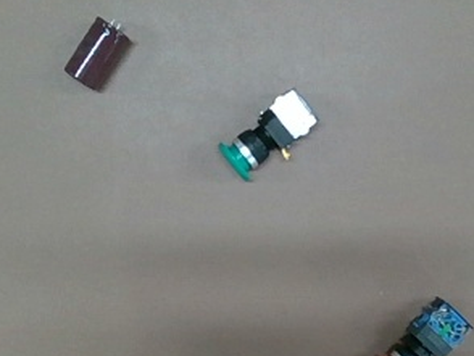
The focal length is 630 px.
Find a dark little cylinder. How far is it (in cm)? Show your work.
Location: (105, 45)
Edge pixels: (81, 83), (118, 24)
Apparent size = sqrt((118 - 81)**2 + (83 - 24)**2) = 70 px
Physical size ~ 5.4 cm
Depth = focal length * physical size / apparent size = 630 * 5.4 / 70 = 48.6 cm
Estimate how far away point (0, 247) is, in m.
0.54
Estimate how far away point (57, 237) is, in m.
0.54
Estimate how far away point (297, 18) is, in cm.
50.9
